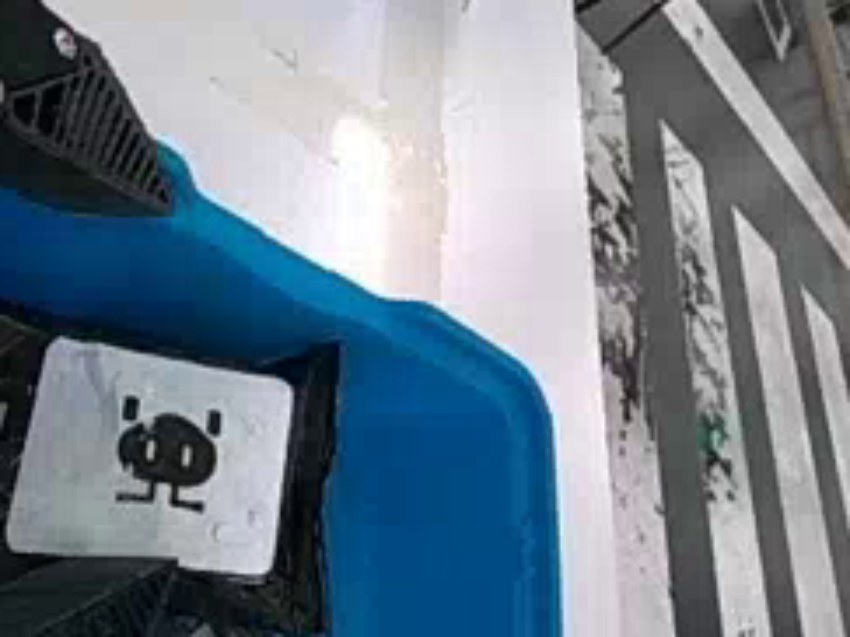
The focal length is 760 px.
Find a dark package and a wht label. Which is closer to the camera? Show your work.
Dark package: at (5, 484), depth ~ 16.8 cm
Wht label: at (159, 435), depth ~ 19.3 cm
Compare the depths: 16.8 < 19.3
Closer to the camera: dark package
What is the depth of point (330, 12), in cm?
38.4
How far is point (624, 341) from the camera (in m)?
2.333
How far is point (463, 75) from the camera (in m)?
0.471
